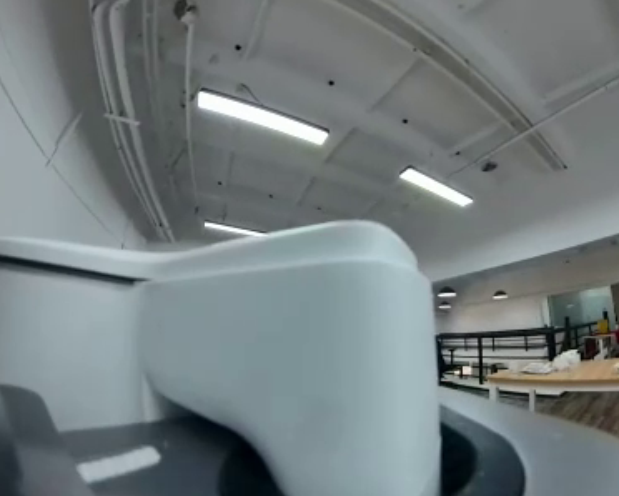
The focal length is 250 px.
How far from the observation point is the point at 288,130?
2.107 m

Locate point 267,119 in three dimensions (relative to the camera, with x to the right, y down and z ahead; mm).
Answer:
(-383, -1048, 2007)

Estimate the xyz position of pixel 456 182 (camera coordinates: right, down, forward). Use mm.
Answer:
(2229, -1064, 3369)

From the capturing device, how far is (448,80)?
195.7 cm

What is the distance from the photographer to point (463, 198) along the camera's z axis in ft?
8.701

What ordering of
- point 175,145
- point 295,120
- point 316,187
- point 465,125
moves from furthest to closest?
point 316,187, point 175,145, point 465,125, point 295,120

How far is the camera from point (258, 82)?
2490 millimetres

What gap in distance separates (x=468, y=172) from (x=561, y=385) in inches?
125.07

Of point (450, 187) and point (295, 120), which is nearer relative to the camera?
point (295, 120)

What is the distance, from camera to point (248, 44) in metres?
2.056

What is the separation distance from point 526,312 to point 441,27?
198.59 inches

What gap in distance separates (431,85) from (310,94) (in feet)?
4.206

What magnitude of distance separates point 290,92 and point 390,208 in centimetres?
301.5

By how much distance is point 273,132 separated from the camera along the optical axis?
3246mm

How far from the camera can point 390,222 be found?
5.411 m

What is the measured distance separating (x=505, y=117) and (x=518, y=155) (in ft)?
2.851

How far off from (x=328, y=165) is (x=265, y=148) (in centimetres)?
96.0

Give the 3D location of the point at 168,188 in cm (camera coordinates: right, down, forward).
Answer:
(-273.4, -111.5, 478.3)

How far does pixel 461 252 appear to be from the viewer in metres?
3.871

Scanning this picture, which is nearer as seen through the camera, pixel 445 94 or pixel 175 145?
pixel 445 94

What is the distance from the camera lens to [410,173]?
2.413 meters

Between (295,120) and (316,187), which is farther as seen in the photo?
(316,187)

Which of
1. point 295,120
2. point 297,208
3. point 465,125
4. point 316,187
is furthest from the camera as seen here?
point 297,208
